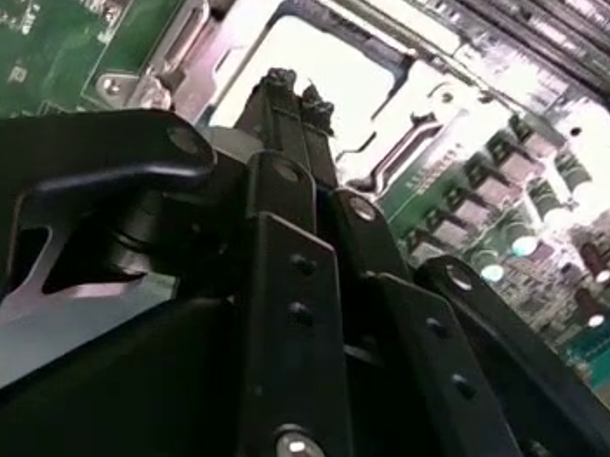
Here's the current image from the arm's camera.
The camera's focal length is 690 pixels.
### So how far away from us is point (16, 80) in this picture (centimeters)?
19.3 centimeters.

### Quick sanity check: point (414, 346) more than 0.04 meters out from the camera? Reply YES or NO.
YES.

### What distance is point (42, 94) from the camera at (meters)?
0.196 meters.

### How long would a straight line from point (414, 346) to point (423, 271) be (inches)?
1.4 inches.

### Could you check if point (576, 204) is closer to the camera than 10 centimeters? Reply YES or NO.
NO.

